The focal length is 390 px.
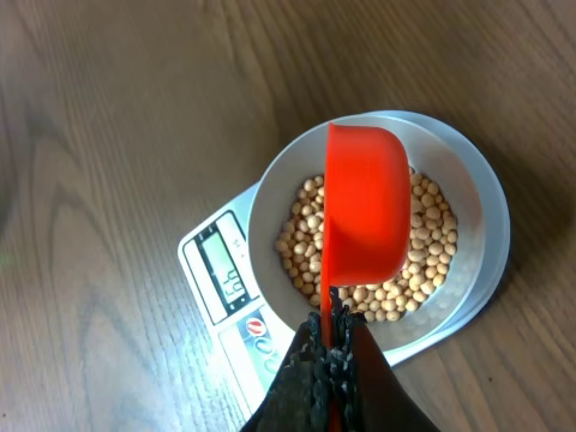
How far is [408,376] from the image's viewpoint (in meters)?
0.245

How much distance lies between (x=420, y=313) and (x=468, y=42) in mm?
198

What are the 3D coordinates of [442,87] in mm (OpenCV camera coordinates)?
(111, -93, 269)

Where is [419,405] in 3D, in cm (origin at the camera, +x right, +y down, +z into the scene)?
(8.3, 12.0, 23.9)

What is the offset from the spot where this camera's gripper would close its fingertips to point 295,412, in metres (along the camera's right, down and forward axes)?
(-0.007, -0.003, -0.033)

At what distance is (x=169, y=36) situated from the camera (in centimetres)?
37.8

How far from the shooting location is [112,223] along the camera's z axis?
36.4cm

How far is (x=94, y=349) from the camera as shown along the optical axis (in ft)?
1.137

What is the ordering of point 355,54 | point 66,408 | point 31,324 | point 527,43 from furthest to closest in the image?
point 31,324 → point 66,408 → point 355,54 → point 527,43

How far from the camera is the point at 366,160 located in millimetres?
119

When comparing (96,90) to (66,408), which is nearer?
(66,408)

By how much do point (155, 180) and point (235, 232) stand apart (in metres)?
0.112

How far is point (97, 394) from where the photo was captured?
1.107ft

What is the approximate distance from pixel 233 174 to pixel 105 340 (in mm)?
179

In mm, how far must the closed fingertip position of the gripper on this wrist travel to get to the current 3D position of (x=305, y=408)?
33

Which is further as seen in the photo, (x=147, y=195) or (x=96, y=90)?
(x=96, y=90)

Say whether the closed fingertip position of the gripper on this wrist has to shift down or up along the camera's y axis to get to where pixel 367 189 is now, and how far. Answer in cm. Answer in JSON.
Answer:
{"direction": "up", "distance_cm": 4.2}

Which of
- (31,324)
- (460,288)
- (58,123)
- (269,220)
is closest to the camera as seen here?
(460,288)

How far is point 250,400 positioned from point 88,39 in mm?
392

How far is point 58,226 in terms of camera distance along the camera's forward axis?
390mm

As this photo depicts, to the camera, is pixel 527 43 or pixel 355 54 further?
pixel 355 54

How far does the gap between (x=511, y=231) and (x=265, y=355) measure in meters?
0.181

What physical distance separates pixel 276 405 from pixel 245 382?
0.225 metres

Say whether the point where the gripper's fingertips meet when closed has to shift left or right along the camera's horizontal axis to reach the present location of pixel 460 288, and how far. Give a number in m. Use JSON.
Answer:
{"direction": "right", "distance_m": 0.073}

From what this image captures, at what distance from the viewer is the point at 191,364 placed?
0.308 metres

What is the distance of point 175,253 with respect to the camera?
331 millimetres

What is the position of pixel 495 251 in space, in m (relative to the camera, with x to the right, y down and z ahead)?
(0.112, 0.019, 0.202)
